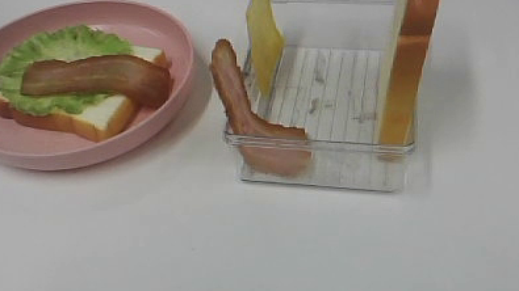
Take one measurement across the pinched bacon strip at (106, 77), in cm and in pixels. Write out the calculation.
Physical size ≈ 12.1 cm
Edge pixels: (25, 70), (170, 84)
Size in pixels = sqrt((170 - 25)^2 + (84 - 70)^2) = 146 px
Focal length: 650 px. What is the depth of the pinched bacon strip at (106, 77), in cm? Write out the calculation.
Distance from the camera = focal length * physical size / size in pixels = 650 * 12.1 / 146 = 53.9 cm
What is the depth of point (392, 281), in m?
0.424
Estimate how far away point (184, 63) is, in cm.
56.1
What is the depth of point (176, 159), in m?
0.513
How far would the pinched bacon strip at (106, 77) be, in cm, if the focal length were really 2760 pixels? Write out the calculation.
Distance from the camera = focal length * physical size / size in pixels = 2760 * 12.1 / 146 = 228.7 cm
